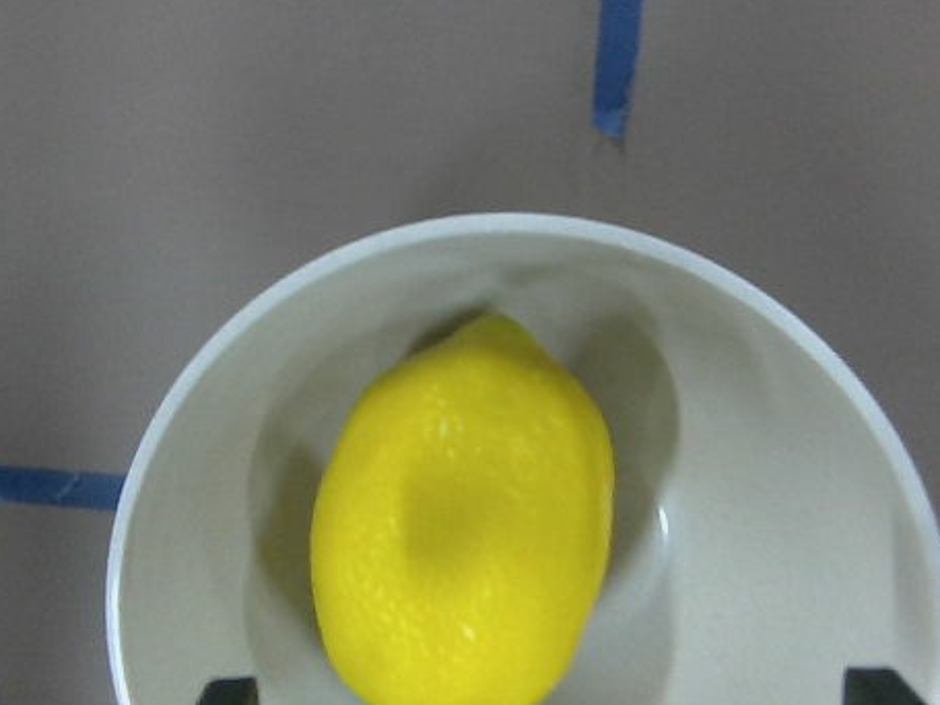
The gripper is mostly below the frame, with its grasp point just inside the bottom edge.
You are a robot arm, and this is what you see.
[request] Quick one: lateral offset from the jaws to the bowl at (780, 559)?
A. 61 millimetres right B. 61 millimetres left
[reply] A.
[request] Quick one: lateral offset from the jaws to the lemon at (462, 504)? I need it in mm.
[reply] 14 millimetres left
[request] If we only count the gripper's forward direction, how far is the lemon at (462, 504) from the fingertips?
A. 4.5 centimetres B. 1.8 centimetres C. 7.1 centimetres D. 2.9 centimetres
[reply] A.
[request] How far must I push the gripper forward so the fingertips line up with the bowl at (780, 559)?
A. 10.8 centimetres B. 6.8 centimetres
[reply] B.
